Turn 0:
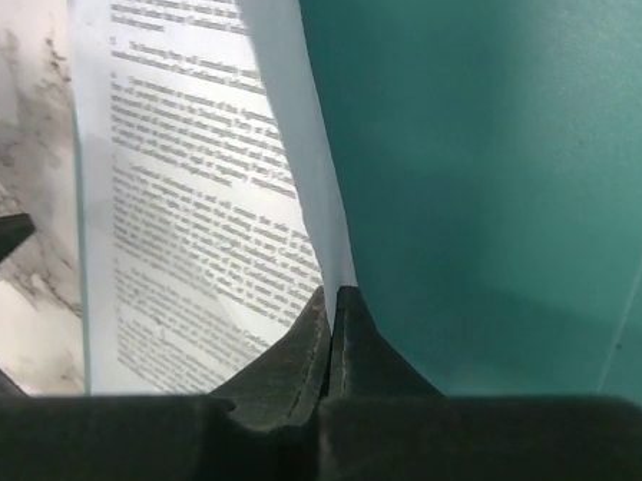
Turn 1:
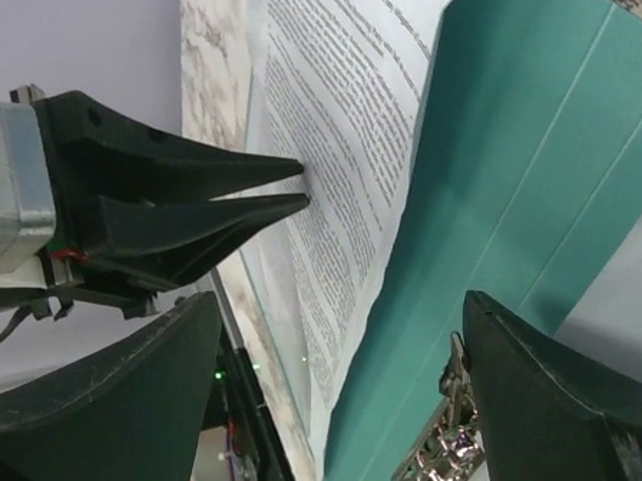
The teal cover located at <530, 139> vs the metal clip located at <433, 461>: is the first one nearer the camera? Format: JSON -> {"answer": true}
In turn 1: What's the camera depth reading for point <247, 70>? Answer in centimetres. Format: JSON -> {"answer_cm": 37.3}
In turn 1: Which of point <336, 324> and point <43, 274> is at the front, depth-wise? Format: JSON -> {"answer": "point <43, 274>"}
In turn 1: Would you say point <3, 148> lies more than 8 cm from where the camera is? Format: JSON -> {"answer": true}
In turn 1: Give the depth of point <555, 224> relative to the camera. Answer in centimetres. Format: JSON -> {"answer_cm": 13.9}
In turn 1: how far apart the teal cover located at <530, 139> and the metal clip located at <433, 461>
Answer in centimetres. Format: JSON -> {"answer_cm": 10.5}
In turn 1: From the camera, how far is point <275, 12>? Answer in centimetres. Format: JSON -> {"answer_cm": 30.4}
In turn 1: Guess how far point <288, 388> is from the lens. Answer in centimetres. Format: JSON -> {"answer_cm": 38.7}
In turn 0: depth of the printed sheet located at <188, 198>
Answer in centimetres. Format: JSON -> {"answer_cm": 22.1}
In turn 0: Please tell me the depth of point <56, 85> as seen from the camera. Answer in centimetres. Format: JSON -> {"answer_cm": 26.1}
